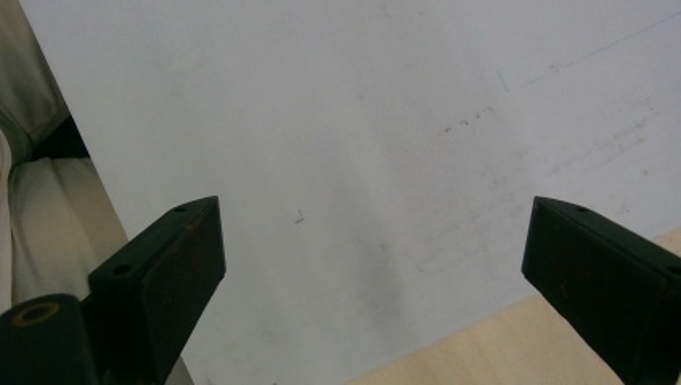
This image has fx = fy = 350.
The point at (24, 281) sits 308 mm from the camera.
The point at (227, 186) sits 213 mm from the camera.
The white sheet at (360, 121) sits 216 mm from the camera.
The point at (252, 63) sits 214 mm from the camera.
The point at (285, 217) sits 214 mm from the camera.
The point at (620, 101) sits 220 mm from the camera.
